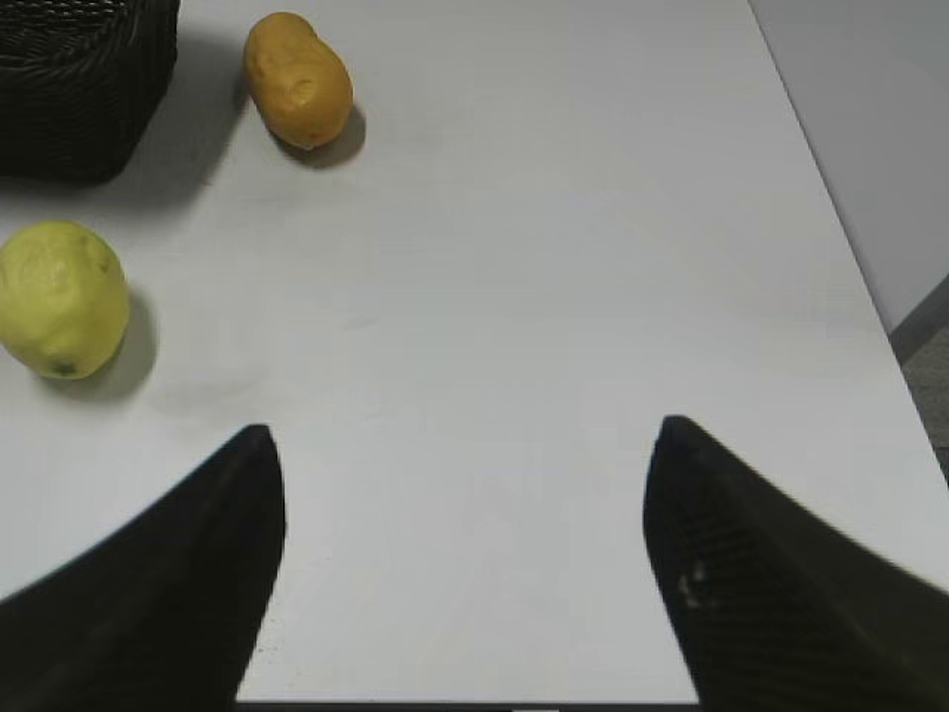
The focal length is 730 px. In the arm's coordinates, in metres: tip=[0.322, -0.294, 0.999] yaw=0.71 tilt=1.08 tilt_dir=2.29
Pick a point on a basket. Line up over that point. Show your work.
Basket: pixel (86, 66)
Where the gripper would land: below the image
Error right in the image ≈ -0.212 m
Error up in the image ≈ 0.319 m
Image right, in the arm's axes = (cos(yaw), sin(yaw)) = (cos(0.71), sin(0.71)) = (0.758, 0.652)
Image up, in the arm's axes = (-sin(yaw), cos(yaw)) = (-0.652, 0.758)
Move = error right × image right + error up × image up = -0.212 × (0.758, 0.652) + 0.319 × (-0.652, 0.758) = (-0.369, 0.104) m
New position = tip + move = (0.322, -0.294) + (-0.369, 0.104) = (-0.047, -0.190) m
Length of the move = √((-0.369)² + 0.104²) = 0.383 m
Lined up to begin with (within 0.02 m)? 0.383 ≥ 0.02, so no
